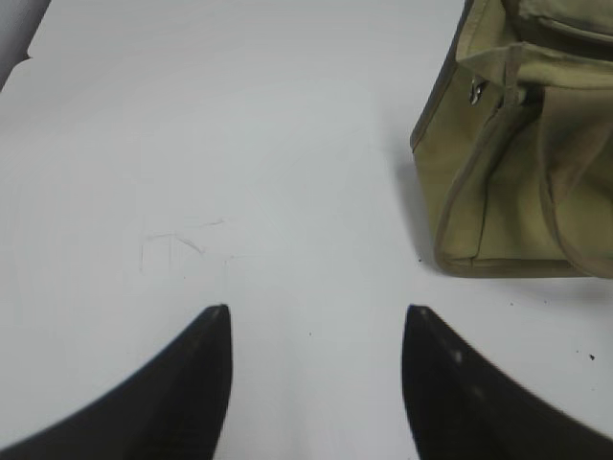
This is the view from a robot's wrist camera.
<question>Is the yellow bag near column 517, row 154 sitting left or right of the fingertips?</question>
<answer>right</answer>
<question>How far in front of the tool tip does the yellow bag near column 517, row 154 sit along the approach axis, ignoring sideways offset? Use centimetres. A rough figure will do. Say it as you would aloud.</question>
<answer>twenty centimetres</answer>
